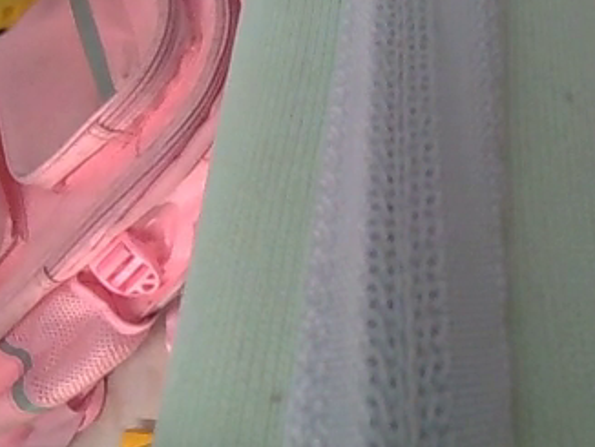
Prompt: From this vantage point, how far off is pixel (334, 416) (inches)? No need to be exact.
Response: From where the picture was taken, pixel (334, 416) is about 2 inches away.

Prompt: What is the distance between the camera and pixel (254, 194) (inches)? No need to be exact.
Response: Relative to the camera, pixel (254, 194) sits at a depth of 3 inches.

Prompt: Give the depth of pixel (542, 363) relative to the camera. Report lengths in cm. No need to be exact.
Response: In this image, the depth of pixel (542, 363) is roughly 6 centimetres.

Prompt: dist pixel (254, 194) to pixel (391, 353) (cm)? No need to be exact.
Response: Pixel (391, 353) lies at a distance from pixel (254, 194) of about 2 centimetres.

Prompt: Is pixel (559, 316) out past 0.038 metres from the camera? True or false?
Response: True.

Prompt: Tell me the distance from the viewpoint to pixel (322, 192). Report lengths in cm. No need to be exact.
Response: The estimated depth of pixel (322, 192) from the camera is 7 centimetres.

